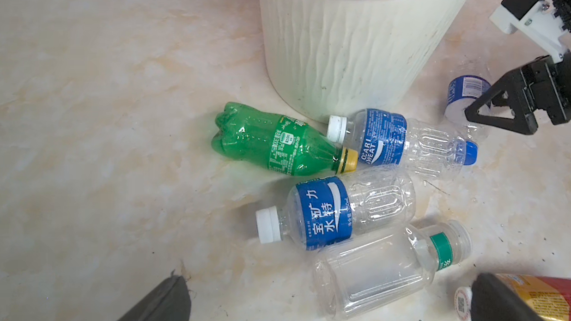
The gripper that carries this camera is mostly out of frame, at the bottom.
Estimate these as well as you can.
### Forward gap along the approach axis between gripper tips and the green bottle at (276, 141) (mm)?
Around 221 mm to go.

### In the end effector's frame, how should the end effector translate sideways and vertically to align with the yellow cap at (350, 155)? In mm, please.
You'd move 30 mm right and 101 mm down.

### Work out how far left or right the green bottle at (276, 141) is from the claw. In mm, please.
Just about 49 mm left.

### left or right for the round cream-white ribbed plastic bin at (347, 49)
Confirmed: right.

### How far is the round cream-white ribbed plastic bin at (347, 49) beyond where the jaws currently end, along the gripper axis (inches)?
9.1 in along the approach axis.

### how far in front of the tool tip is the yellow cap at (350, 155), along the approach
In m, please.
Approx. 0.229 m.

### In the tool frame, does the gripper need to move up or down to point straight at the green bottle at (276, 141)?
You'd move down.

